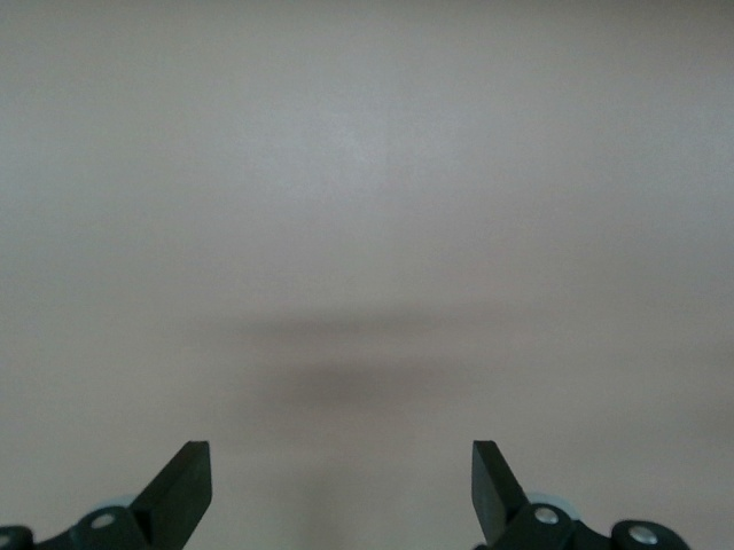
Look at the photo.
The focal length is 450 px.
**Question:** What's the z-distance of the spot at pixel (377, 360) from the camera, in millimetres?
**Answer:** Approximately 603 mm.

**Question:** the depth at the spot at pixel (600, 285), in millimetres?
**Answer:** The spot at pixel (600, 285) sits about 593 mm away.

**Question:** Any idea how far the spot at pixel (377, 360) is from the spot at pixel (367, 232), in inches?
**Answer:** Looks like 6.8 in.

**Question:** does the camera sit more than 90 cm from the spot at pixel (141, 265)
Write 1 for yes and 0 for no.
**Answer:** 0

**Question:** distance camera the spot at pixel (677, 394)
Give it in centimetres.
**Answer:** Around 61.7 cm.

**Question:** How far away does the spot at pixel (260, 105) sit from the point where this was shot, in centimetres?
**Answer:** That's 55.2 cm.

